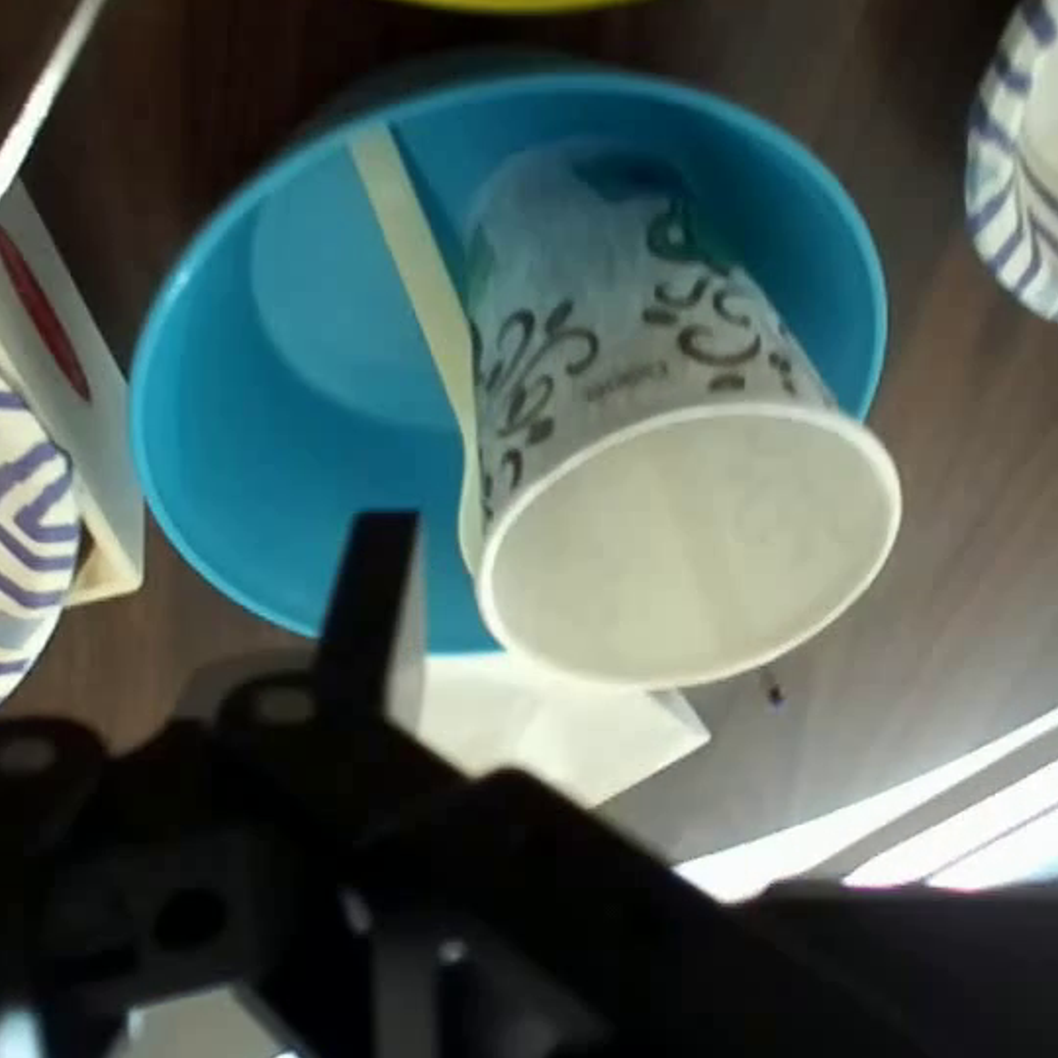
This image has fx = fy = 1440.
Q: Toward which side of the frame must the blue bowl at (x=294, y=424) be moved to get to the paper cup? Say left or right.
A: right
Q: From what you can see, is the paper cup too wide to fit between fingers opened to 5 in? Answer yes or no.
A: no
